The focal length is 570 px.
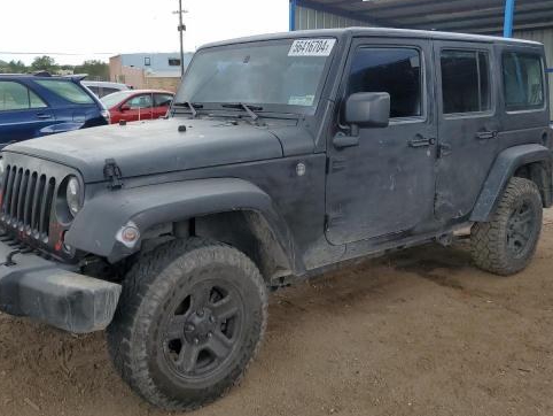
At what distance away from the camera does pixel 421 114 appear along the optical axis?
3836 mm

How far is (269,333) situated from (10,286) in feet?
5.65

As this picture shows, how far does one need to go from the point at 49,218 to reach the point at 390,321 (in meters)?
2.34

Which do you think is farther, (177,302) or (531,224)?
(531,224)

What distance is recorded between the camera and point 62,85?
27.8 feet

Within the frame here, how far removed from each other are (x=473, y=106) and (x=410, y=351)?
1.91 m

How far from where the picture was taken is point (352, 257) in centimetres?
356

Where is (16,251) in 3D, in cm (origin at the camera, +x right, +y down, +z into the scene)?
(-130, 21, 278)

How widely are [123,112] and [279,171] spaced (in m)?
9.67

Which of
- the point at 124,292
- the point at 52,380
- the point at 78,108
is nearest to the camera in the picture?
the point at 124,292

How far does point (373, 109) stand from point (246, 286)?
1.17m

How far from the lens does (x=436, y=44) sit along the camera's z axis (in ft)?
13.0

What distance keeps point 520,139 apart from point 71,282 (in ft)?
12.4

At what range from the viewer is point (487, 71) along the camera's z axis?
4392mm

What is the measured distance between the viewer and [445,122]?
13.1 feet

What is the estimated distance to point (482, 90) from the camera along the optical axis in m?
4.36

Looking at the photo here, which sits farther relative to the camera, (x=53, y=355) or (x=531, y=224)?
(x=531, y=224)

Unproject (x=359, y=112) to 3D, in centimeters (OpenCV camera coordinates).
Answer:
(45, -52, 312)

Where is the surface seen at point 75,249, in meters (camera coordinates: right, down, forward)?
(-0.91, 0.19, 2.54)

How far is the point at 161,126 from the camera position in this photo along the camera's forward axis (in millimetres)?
3479

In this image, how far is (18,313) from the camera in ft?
8.08

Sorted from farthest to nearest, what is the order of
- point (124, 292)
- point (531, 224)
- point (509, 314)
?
point (531, 224), point (509, 314), point (124, 292)

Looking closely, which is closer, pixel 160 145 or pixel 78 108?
pixel 160 145
